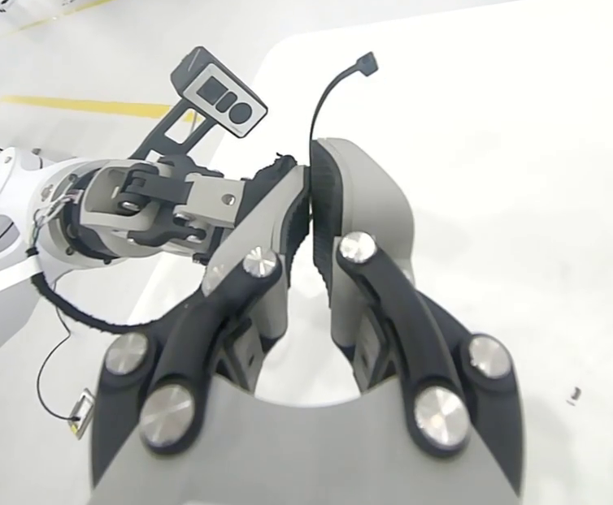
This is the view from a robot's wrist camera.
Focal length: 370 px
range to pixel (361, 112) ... 437 millimetres
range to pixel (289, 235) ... 102 millimetres
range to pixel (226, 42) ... 2002 millimetres
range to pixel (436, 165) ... 366 millimetres
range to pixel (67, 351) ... 1823 millimetres
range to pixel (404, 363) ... 73 millimetres
